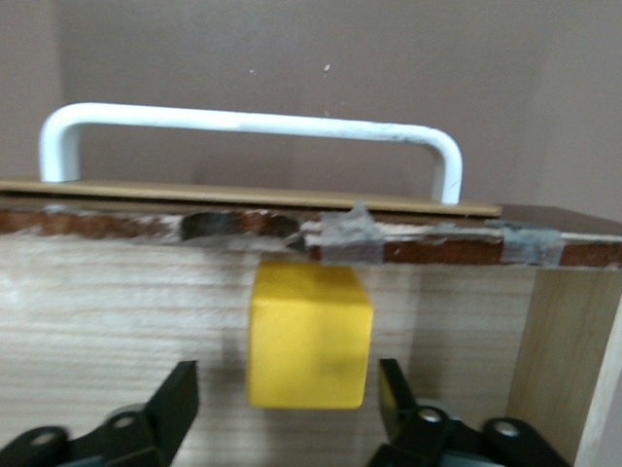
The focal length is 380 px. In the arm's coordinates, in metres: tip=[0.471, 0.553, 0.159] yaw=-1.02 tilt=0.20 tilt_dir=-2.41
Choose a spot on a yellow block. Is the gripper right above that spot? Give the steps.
Yellow block: at (310, 336)
Going straight down, the gripper lands at: (288, 372)
Error right in the image ≈ 0.009 m
Error up in the image ≈ 0.028 m
Image right, in the arm's axes = (cos(yaw), sin(yaw)) = (cos(-1.02), sin(-1.02)) = (0.523, -0.852)
Image up, in the arm's axes = (-sin(yaw), cos(yaw)) = (0.852, 0.523)
Move = error right * image right + error up * image up = 0.009 * (0.523, -0.852) + 0.028 * (0.852, 0.523) = (0.029, 0.007) m
New position = tip + move = (0.471, 0.553) + (0.029, 0.007) = (0.500, 0.560) m
Length of the move = sqrt(0.029^2 + 0.007^2) = 0.030 m
Lined up (within 0.02 m)? 0.030 >= 0.02, so no
